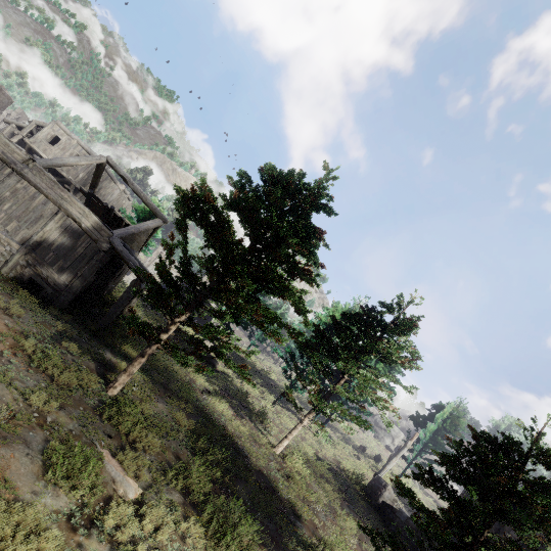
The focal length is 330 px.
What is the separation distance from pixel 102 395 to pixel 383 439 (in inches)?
2002

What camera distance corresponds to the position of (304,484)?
14.7 metres

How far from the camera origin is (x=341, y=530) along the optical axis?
13.6 meters

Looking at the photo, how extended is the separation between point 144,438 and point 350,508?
13129 mm

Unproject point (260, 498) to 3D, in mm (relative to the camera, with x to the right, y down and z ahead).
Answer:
(-573, 8158, 11423)

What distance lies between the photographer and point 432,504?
3570cm

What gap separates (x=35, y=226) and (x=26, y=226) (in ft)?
1.14

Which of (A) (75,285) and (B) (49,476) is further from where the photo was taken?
(A) (75,285)

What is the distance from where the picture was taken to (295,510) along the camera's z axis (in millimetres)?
12641

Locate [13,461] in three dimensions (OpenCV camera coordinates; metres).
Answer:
(-4.94, 3.52, 5.77)

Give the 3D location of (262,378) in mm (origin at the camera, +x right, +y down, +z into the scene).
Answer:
(-1489, 11248, 34629)

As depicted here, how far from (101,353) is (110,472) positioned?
19.8ft

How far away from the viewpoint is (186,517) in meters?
7.79

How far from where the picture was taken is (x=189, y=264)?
41.9 ft

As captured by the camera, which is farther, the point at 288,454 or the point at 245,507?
the point at 288,454

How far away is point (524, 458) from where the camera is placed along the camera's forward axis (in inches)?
351

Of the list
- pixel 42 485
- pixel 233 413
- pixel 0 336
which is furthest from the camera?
pixel 233 413

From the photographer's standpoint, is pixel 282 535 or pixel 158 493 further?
pixel 282 535

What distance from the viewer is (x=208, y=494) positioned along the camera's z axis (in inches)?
366

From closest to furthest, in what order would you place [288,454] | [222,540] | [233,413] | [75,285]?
1. [222,540]
2. [75,285]
3. [288,454]
4. [233,413]

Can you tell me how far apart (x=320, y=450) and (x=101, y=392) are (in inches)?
740

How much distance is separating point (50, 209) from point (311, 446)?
21.6 metres

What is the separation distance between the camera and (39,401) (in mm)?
7633
